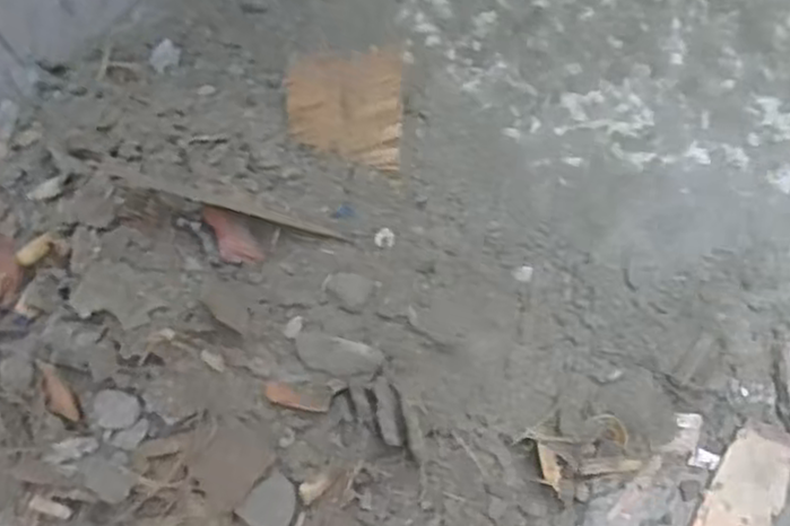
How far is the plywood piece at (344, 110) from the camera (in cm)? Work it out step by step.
Opposite edges: (389, 46), (389, 174)
Actual span ~ 7.3 cm
Apparent span = 174 - 46 = 128 px
Focal length ~ 850 px
Distance from the camera = focal length * actual span / apparent span = 850 * 7.3 / 128 = 48.5 cm
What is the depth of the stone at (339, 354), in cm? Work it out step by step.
Opposite edges: (293, 343), (382, 365)
Actual span ~ 4.7 cm
Apparent span = sqrt((382 - 293)**2 + (365 - 343)**2) = 92 px
Distance from the camera = focal length * actual span / apparent span = 850 * 4.7 / 92 = 43.4 cm
